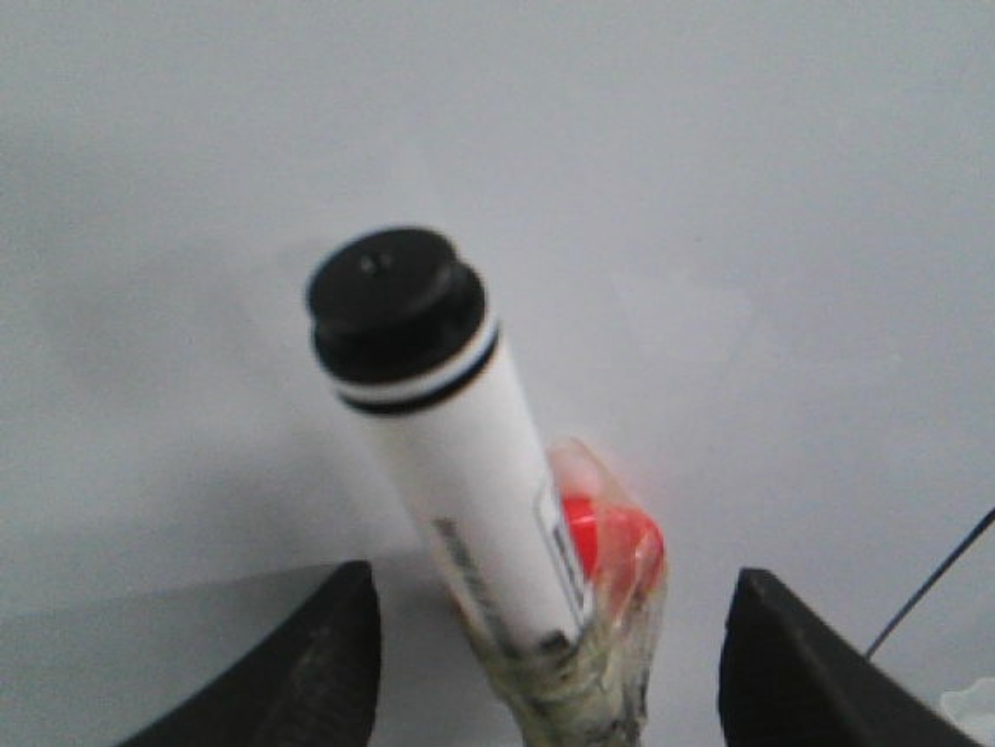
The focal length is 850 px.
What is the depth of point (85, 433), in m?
0.09
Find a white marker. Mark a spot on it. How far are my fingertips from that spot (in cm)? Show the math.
Where the fingertips would meet: pixel (553, 625), depth ~ 11.6 cm
White marker: pixel (410, 346), depth ~ 6.7 cm
Ahead = object depth - fingertip depth = 6.7 - 11.6 = -4.9 cm
Right of the fingertips ~ -1.1 cm
Down from the fingertips ~ -3.6 cm
Straight-line distance = sqrt(ahead**2 + right**2 + down**2) = sqrt((-4.9)**2 + (-1.1)**2 + (-3.6)**2) = 6.2 cm
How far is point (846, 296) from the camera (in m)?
0.12
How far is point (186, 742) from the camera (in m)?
0.07
